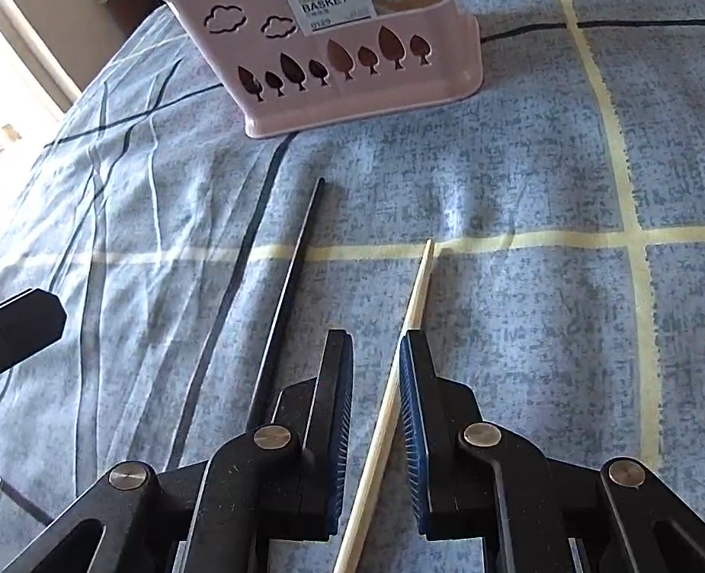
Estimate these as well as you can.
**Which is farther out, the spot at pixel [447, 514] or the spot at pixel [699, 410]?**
That would be the spot at pixel [699, 410].

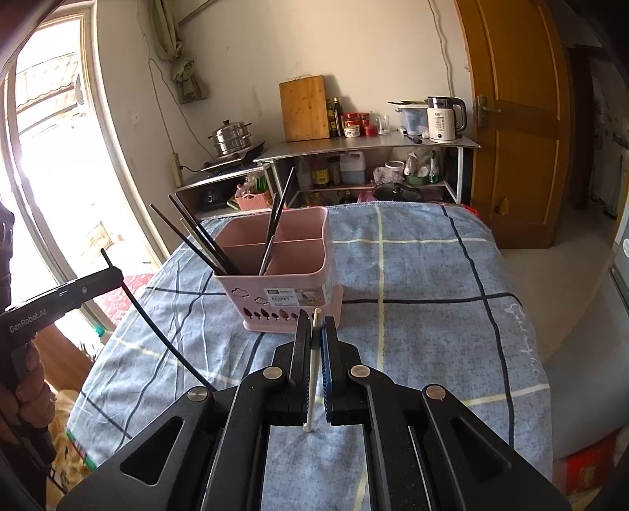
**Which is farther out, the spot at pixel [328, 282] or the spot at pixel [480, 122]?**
That would be the spot at pixel [480, 122].

